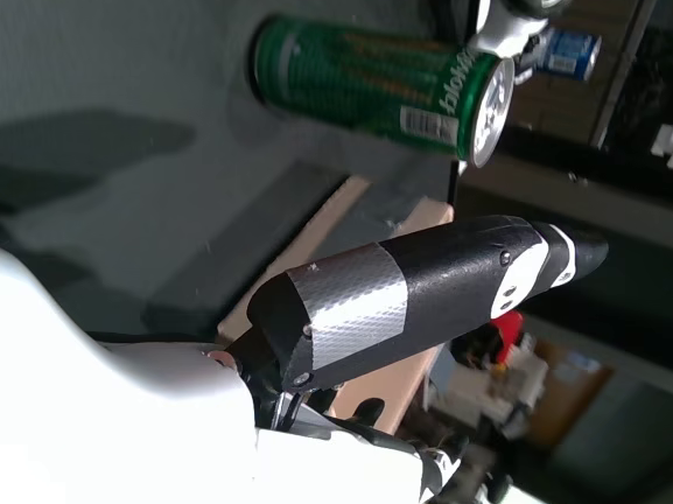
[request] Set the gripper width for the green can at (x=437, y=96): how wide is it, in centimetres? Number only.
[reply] 4.6
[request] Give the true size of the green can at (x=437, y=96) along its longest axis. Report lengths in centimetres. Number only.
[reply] 13.6
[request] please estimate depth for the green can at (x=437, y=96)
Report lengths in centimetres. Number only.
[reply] 20.6
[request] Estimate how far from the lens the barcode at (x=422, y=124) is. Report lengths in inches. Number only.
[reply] 8.5
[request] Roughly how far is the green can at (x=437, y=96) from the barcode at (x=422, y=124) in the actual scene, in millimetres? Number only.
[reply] 15
